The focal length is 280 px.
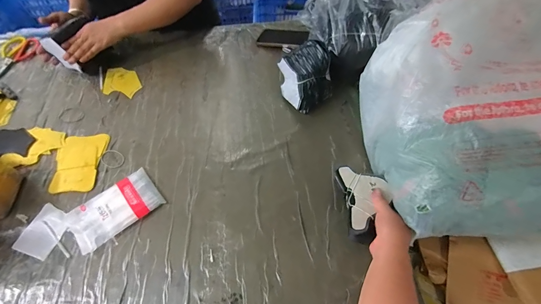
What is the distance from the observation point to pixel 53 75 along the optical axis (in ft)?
2.769

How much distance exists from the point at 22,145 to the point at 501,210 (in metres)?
0.989

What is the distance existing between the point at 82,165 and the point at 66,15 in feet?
1.611

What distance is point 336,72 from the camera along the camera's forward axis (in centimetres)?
73.1

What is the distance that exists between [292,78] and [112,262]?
21.93 inches

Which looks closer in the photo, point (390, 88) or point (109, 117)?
point (390, 88)

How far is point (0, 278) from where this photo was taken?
542mm

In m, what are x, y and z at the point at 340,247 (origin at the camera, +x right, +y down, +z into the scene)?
(0.137, 0.187, 0.557)

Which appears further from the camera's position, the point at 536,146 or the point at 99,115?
the point at 99,115

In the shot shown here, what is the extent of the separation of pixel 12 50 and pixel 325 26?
3.090 ft

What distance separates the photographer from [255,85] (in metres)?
0.814

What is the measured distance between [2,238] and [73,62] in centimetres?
46.7

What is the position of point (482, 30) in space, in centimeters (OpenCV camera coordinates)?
(31.1, -17.9, 41.8)

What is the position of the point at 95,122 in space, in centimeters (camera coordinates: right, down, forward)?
(-46.2, -7.9, 75.4)

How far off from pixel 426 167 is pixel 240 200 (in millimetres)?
369

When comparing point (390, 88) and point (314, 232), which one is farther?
point (314, 232)

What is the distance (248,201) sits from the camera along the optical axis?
621 millimetres

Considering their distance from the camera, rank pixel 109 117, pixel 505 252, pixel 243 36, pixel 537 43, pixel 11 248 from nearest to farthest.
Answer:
pixel 537 43
pixel 505 252
pixel 11 248
pixel 109 117
pixel 243 36

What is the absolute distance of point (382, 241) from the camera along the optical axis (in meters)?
0.428

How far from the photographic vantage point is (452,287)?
0.525 metres

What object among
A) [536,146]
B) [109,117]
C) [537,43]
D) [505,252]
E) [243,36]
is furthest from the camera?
[243,36]

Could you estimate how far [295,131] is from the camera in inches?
28.44

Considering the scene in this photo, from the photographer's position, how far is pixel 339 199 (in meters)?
0.611
